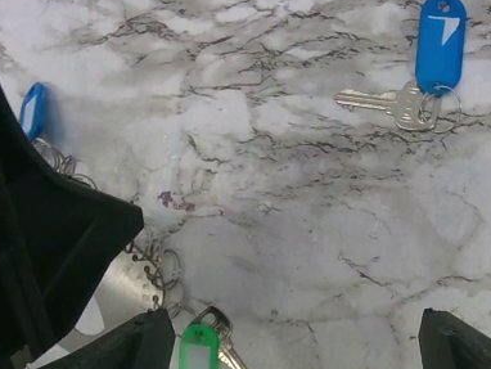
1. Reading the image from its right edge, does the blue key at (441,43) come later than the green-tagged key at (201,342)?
no
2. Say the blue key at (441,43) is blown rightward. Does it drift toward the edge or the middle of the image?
the edge
